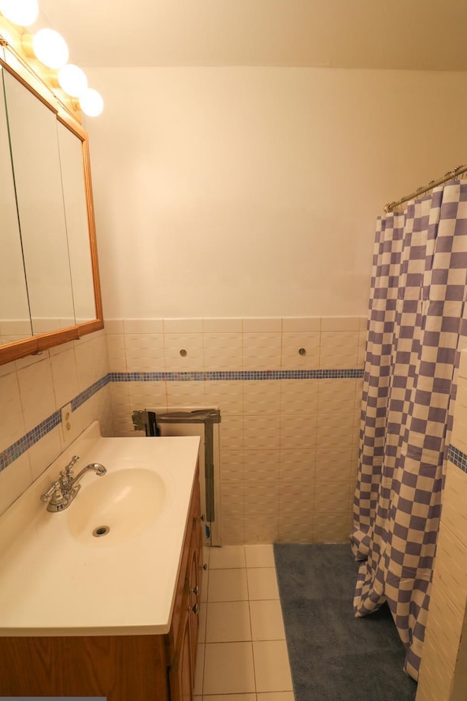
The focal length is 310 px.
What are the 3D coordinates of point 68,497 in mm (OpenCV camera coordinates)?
(-567, 508, 1057)

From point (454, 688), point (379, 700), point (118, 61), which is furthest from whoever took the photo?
point (118, 61)

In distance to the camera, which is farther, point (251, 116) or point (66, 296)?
point (251, 116)

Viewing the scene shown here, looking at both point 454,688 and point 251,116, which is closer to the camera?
point 454,688

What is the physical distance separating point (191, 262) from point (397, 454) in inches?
53.4

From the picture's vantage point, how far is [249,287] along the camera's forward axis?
165 centimetres

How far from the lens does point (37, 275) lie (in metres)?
1.02

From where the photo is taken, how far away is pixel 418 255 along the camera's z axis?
4.30 feet

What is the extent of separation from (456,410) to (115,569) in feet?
3.61

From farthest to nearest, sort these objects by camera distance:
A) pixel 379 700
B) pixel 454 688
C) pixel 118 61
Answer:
pixel 118 61
pixel 379 700
pixel 454 688

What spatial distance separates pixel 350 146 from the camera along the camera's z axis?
5.16 feet

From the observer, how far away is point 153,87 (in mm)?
1491

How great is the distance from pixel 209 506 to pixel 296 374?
942 millimetres

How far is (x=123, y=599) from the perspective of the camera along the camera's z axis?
0.71 metres

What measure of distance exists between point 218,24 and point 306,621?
2.64m

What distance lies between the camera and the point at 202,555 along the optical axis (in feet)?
5.36

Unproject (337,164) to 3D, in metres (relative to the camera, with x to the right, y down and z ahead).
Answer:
(0.52, -0.93, 1.58)

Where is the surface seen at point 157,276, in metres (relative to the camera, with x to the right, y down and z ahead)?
(-0.40, -0.38, 1.63)

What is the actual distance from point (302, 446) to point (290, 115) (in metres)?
1.73

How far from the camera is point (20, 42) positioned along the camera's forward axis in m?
0.92

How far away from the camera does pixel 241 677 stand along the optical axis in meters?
1.23

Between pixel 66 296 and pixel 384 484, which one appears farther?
pixel 384 484

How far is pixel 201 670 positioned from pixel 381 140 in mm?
2558
